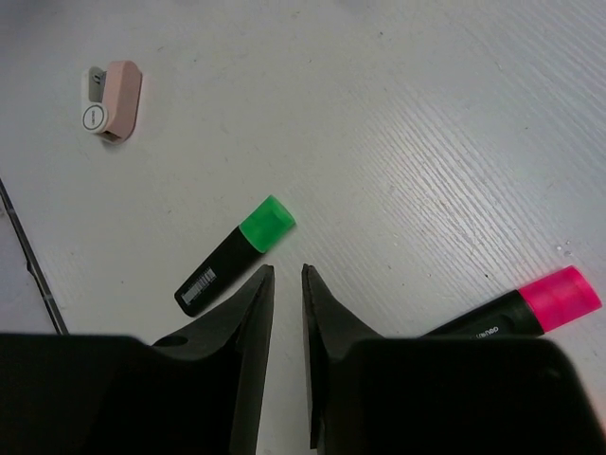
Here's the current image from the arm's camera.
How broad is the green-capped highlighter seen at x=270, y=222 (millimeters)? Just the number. 25
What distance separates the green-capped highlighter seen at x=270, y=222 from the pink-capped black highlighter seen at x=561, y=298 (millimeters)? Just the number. 176
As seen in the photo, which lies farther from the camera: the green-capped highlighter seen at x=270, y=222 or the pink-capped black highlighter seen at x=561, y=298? green-capped highlighter
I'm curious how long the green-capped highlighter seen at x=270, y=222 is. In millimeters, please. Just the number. 105
